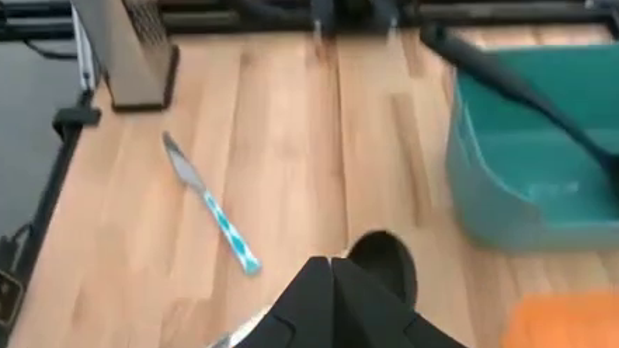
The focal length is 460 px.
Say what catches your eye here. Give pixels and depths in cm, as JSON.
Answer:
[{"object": "light-blue knife", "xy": [215, 206], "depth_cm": 49.9}, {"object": "spoon", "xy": [388, 260], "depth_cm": 39.9}]

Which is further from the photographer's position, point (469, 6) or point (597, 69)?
point (469, 6)

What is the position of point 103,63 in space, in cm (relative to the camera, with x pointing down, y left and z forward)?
(-13.1, 24.7, 53.9)

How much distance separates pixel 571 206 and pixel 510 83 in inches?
6.41

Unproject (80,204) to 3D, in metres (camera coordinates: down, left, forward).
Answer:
(0.035, 0.265, 0.511)

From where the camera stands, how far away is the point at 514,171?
525 mm

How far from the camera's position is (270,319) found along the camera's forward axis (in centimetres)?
7.1

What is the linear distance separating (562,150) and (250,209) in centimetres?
36.8

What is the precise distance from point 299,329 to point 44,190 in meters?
0.555

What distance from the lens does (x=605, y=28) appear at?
2.199 feet

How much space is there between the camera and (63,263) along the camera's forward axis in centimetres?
46.8

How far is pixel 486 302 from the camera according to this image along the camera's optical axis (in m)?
0.438

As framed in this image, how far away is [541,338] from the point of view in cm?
41.6

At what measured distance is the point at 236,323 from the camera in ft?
1.406

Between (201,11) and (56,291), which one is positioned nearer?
(56,291)

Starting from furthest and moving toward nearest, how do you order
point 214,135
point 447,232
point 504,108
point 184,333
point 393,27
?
point 393,27 > point 214,135 > point 504,108 > point 447,232 > point 184,333

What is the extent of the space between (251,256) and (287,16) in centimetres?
38.1

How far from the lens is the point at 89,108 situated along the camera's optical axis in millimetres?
592
